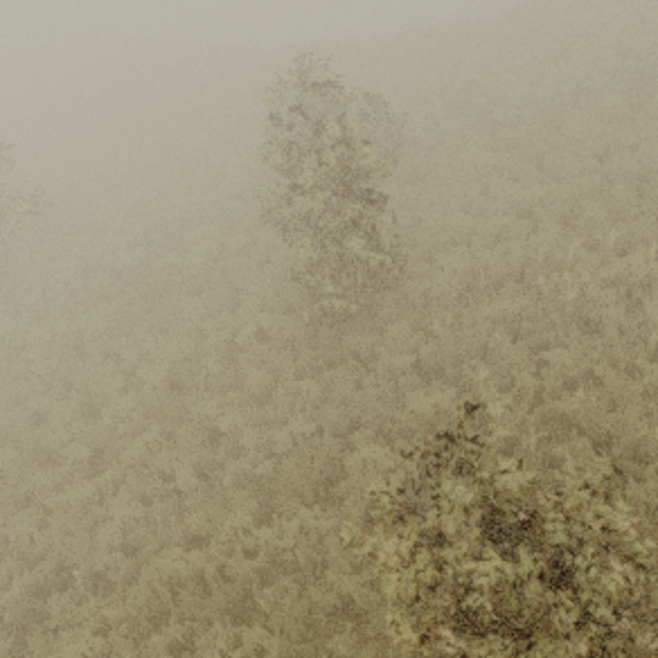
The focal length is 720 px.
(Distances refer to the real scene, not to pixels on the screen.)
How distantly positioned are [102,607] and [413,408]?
4.78 metres

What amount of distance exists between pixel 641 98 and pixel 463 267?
7192 mm

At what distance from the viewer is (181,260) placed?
610 inches

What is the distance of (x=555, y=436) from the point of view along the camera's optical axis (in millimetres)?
9746

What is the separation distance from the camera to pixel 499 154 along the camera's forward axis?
15.4 meters

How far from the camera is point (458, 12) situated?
2821 centimetres

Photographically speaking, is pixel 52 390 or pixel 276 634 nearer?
pixel 276 634

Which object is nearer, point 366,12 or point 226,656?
point 226,656

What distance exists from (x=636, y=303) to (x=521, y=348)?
6.64 feet

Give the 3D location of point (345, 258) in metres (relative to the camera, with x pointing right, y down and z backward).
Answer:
(0.23, -1.13, -10.91)

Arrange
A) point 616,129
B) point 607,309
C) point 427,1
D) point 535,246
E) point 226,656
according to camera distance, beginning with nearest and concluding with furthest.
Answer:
point 226,656, point 607,309, point 535,246, point 616,129, point 427,1

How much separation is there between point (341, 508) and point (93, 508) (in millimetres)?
3757

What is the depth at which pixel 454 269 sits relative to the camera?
12890 millimetres

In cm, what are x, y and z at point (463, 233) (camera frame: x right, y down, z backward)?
(250, -188, -1375)

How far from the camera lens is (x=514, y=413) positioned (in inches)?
381

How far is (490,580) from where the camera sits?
512cm

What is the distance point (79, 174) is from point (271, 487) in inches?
686

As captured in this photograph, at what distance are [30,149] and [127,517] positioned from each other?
2304 cm

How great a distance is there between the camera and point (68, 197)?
2197 centimetres

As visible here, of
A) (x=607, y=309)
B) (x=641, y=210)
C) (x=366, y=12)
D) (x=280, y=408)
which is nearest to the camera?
(x=607, y=309)

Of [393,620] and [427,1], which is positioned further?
[427,1]

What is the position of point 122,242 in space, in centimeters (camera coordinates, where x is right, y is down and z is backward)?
(-518, -222, -1754)

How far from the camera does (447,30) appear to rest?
2445 centimetres
